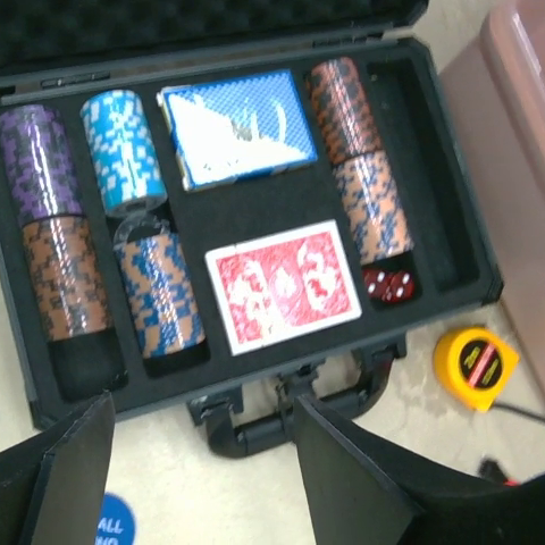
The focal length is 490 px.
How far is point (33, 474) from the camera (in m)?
0.08
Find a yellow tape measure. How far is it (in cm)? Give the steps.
Position in the image: (475, 360)
Edge pixels: (438, 341), (503, 385)
Apparent span = √((503 - 438)² + (385 - 341)²) = 78 px
Real span ≈ 5.9 cm
Depth = focal length × real span / apparent span = 490 × 5.9 / 78 = 37.1 cm
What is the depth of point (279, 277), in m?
0.31
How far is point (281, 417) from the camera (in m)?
0.34
